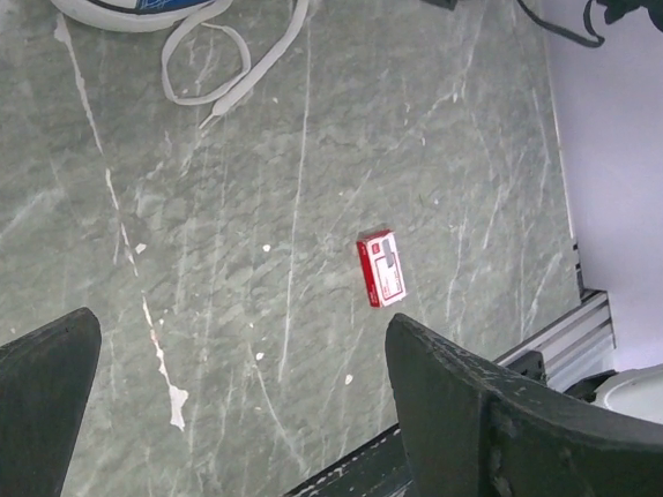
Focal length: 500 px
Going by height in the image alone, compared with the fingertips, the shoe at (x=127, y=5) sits higher.
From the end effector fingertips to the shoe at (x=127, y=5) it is 281 mm.
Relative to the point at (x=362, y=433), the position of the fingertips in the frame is higher.
